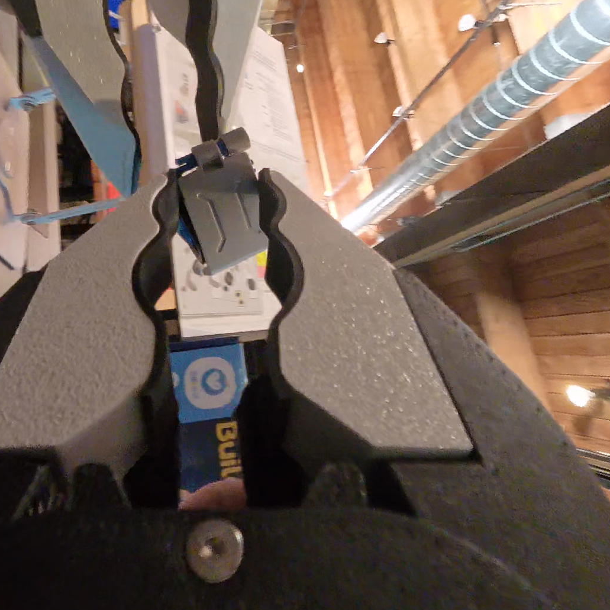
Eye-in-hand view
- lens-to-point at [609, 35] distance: 76 inches
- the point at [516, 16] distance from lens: 110 inches
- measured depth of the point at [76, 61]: 5 inches
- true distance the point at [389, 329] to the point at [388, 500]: 1 inch
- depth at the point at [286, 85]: 27 inches
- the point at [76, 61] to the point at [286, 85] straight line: 24 inches
